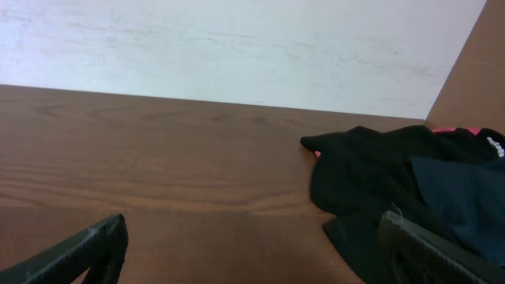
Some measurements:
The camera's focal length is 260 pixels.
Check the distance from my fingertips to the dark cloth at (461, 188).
Roughly 14.4 inches.
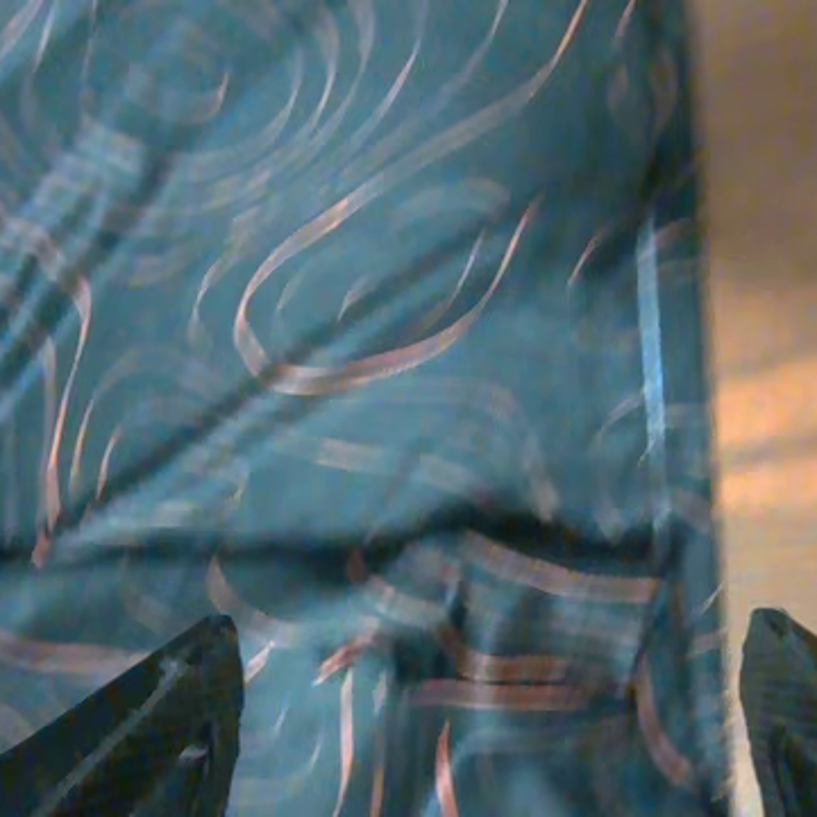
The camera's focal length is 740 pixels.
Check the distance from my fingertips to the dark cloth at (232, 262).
Roughly 6.7 inches.
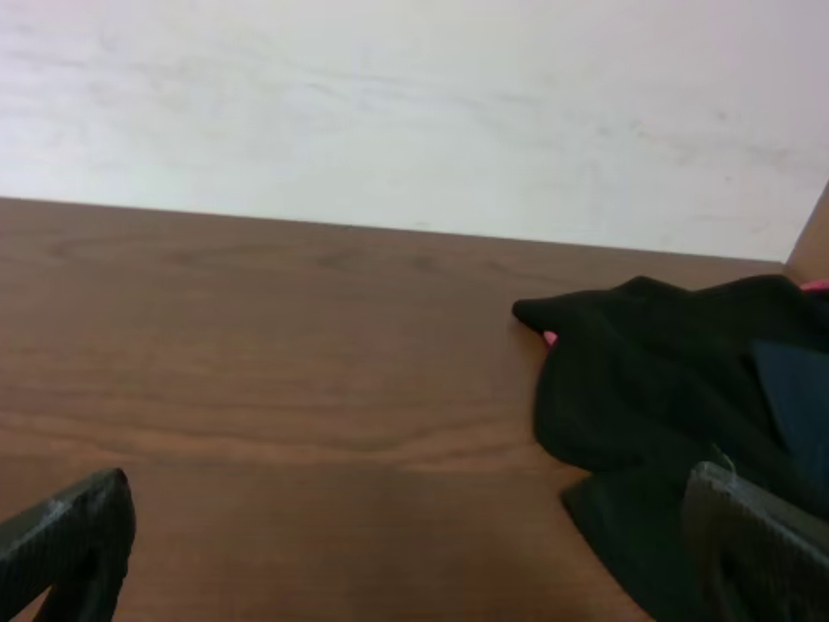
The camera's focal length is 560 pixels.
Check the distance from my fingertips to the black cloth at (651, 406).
Roughly 12.5 inches.
